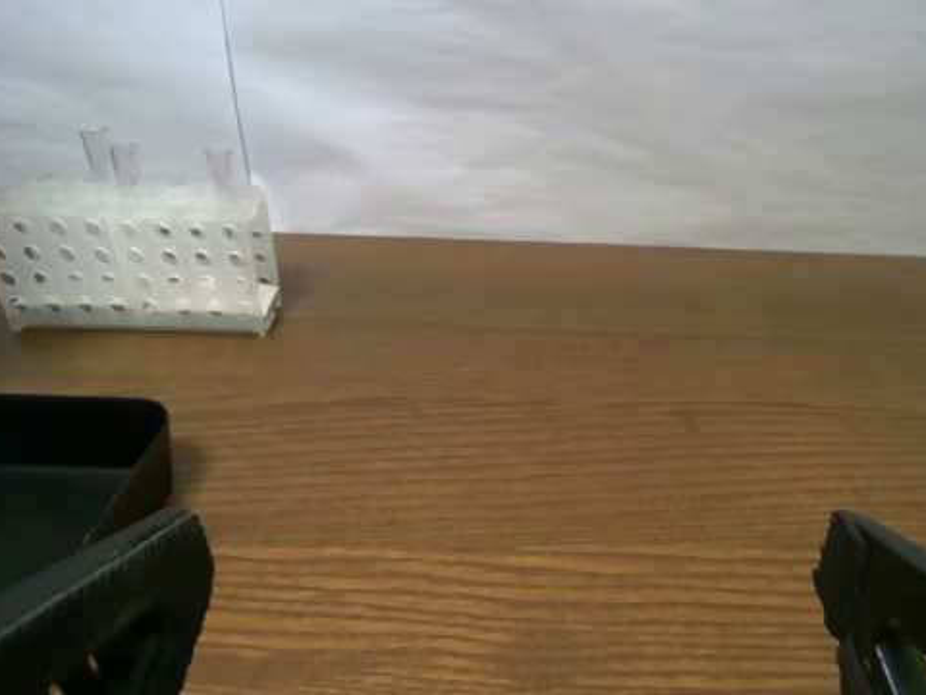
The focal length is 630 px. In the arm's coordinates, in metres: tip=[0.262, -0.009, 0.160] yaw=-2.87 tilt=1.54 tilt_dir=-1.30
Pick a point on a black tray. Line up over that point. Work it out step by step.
Black tray: pixel (33, 472)
Where the gripper would land: below the picture
Error right in the picture: about -0.248 m
Error up in the picture: about 0.181 m
Picture right, in the arm's axes = (cos(yaw), sin(yaw)) = (cos(-2.87), sin(-2.87)) = (-0.963, -0.268)
Picture up, in the arm's axes = (-sin(yaw), cos(yaw)) = (0.268, -0.963)
Move = error right * picture right + error up * picture up = -0.248 * (-0.963, -0.268) + 0.181 * (0.268, -0.963) = (0.287, -0.108) m
Goal = tip + move = (0.262, -0.009) + (0.287, -0.108) = (0.549, -0.117) m
Distance to move = sqrt(0.287^2 + (-0.108)^2) = 0.307 m
Already lined up (within 0.02 m)? 0.307 >= 0.02, so no
